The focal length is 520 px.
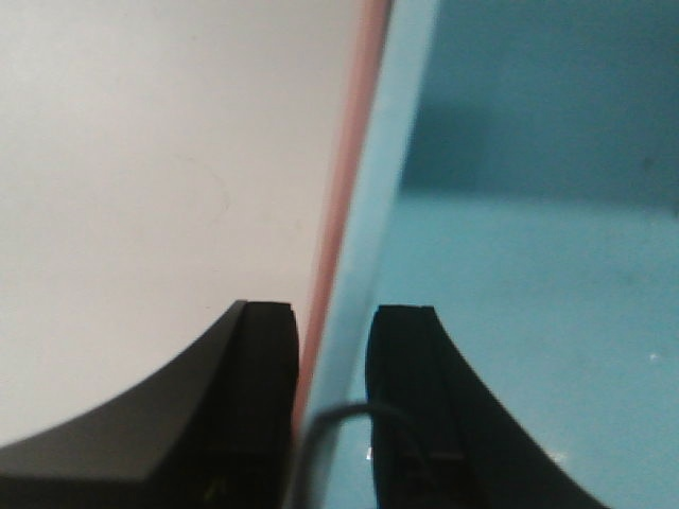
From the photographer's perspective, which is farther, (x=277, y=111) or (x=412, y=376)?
(x=277, y=111)

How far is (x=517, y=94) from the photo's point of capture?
0.215 metres

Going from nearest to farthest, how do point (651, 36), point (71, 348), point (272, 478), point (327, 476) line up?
point (272, 478) < point (651, 36) < point (327, 476) < point (71, 348)

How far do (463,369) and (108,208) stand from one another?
26.6cm

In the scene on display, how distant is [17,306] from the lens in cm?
29.4

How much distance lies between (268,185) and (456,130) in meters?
0.113

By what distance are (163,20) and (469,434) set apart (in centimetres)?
27.5

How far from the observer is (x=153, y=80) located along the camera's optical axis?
27.0 cm

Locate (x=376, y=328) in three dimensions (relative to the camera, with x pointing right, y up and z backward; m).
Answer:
(0.009, -0.020, -0.104)

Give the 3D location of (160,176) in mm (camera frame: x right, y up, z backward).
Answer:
(-97, 31, -303)

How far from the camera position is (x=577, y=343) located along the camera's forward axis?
0.680ft

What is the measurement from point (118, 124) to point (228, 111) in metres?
0.079

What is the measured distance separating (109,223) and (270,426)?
26.1 centimetres

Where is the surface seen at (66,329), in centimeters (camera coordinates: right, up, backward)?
(-14.8, -5.6, -29.5)

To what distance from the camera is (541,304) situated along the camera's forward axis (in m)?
0.209

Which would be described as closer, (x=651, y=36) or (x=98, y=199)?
(x=651, y=36)

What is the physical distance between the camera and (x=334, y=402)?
4.34 inches

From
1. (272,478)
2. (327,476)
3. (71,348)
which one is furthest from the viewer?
(71,348)

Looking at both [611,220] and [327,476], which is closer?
[611,220]

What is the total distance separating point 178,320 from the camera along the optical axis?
0.978 ft

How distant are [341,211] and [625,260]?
11.8 centimetres

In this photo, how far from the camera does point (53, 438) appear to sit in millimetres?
64

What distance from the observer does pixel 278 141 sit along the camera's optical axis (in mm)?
290
